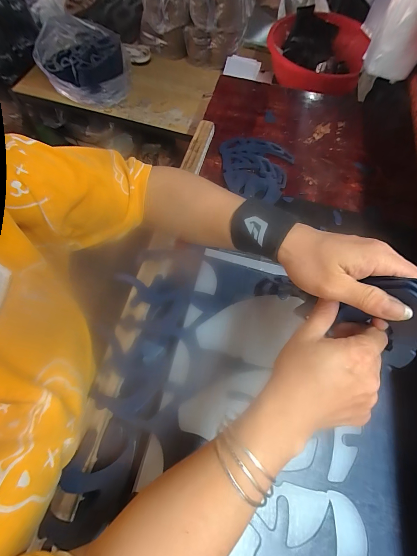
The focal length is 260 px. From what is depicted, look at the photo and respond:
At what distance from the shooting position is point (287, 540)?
276 mm

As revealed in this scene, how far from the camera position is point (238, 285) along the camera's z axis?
0.391m

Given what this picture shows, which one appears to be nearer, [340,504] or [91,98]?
[340,504]

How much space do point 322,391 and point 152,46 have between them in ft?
4.495

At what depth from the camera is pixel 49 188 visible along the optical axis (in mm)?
221

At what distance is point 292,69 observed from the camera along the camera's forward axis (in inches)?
34.06

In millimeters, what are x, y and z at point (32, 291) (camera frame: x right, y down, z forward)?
(-164, 12, 237)

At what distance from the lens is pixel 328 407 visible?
0.192 m

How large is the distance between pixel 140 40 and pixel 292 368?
1399 mm

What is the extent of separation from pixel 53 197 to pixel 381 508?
47.6 cm

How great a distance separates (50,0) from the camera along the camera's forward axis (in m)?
1.092

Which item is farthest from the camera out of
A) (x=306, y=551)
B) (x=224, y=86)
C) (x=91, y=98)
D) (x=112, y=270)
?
(x=91, y=98)

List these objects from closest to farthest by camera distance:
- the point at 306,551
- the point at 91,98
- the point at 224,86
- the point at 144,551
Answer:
the point at 144,551 < the point at 306,551 < the point at 224,86 < the point at 91,98

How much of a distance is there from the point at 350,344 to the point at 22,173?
0.970 ft

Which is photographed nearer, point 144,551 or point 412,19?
point 144,551

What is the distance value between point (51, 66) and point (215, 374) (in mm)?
1163

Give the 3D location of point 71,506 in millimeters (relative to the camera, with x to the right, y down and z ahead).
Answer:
(-162, 271, 303)

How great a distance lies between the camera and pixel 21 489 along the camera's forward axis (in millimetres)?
190

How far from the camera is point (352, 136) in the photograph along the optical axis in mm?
613

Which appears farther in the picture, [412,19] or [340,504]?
[412,19]

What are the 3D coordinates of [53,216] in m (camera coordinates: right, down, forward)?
(-0.144, -0.056, 0.236)

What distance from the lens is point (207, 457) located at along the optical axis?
194mm

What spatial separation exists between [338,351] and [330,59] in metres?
1.160
